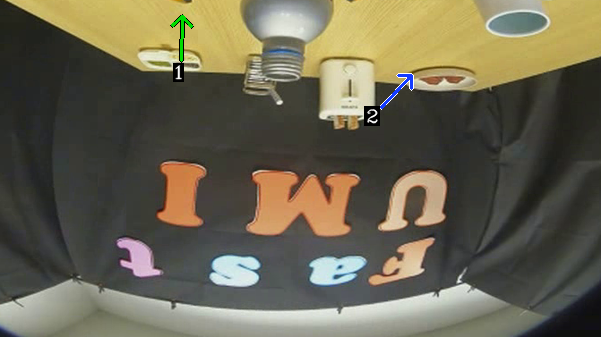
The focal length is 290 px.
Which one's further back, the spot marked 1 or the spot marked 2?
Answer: It's the spot marked 2.
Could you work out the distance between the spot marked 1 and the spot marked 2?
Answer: Best guess: 61.9 centimetres.
